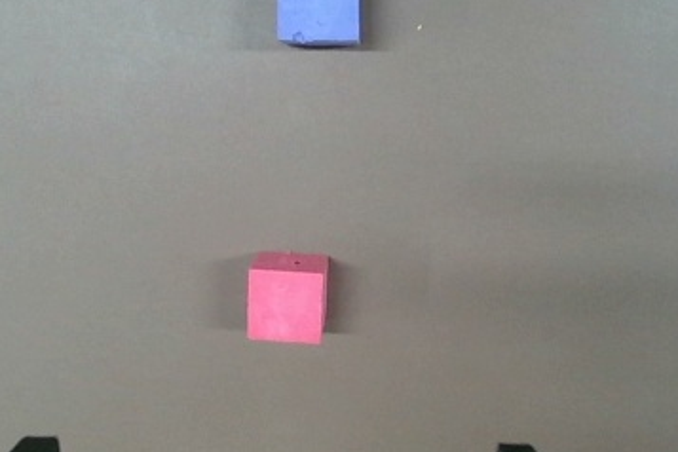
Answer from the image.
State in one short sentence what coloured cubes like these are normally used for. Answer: They are normally used for stacking, building or sorting.
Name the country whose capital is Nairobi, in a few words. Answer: Kenya
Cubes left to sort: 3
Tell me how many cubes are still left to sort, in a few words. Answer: 3 cubes
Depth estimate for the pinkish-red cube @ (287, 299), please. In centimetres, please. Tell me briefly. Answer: Roughly 58.8 cm.
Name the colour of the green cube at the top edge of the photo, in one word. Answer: Blue
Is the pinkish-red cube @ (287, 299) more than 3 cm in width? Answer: Yes.
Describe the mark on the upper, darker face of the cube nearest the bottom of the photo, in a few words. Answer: A small dark dot
